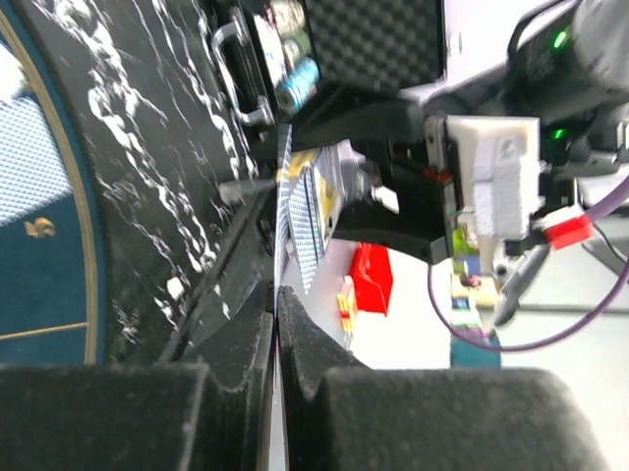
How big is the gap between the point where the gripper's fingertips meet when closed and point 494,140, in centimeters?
14.4

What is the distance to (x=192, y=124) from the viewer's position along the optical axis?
436 mm

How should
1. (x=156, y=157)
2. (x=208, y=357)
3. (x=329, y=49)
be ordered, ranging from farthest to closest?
1. (x=329, y=49)
2. (x=156, y=157)
3. (x=208, y=357)

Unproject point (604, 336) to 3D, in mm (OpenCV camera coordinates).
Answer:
(1885, 657, 2888)

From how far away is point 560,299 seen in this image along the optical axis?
3.080 meters

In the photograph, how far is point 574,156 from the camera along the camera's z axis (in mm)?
309

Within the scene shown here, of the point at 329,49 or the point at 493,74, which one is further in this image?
the point at 329,49

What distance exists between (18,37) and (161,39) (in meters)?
0.159

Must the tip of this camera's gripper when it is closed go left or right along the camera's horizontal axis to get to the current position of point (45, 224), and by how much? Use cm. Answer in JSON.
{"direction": "left", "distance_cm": 16.3}

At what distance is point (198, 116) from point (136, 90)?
9.5 cm

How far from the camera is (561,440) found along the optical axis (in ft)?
0.105

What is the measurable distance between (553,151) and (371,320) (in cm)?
84.0

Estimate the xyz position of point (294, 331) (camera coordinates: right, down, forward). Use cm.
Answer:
(-0.5, 2.2, 9.8)

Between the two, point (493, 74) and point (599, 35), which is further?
point (493, 74)

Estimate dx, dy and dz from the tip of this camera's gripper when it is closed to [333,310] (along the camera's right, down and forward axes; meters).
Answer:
(0.054, 0.142, 0.770)

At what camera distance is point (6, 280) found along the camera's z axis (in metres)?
0.240

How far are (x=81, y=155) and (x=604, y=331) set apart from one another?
340.1 centimetres

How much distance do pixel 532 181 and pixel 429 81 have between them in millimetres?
582

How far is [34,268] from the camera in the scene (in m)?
0.258

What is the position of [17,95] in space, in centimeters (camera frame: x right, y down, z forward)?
(-18.4, -8.7, 24.8)

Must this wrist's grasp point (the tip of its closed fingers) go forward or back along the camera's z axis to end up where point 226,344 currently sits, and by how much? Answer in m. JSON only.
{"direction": "back", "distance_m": 0.061}

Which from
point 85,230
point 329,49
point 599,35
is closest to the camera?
point 599,35

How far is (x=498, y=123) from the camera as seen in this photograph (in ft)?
0.747

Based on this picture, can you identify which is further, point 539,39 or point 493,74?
point 493,74

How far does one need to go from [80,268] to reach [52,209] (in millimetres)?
47

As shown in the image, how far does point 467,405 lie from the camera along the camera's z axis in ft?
0.108

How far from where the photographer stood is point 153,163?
37.7 centimetres
